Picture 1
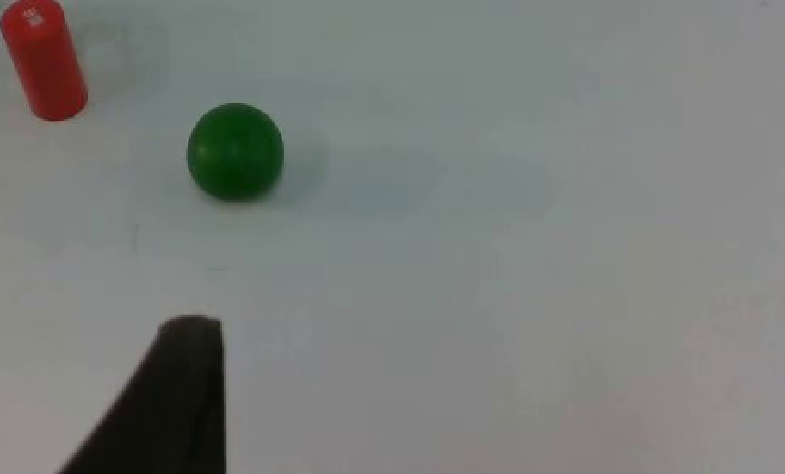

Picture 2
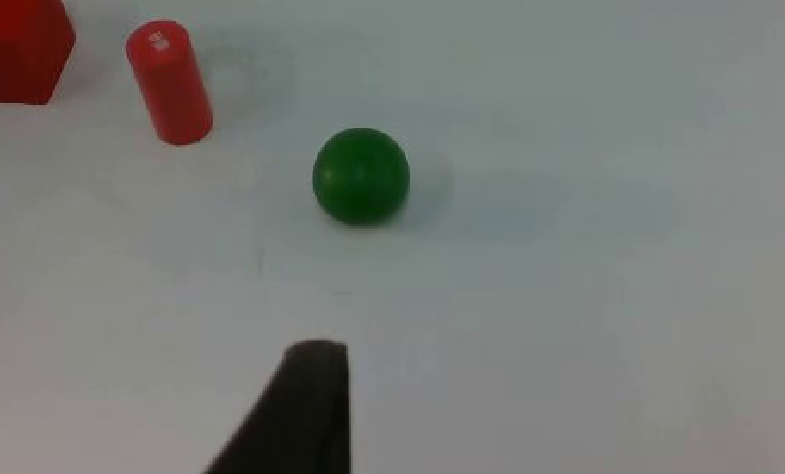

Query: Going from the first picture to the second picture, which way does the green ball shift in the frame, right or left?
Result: right
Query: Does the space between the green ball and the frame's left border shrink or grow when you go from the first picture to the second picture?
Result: grow
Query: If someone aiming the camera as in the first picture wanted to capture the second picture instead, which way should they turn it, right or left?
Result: left
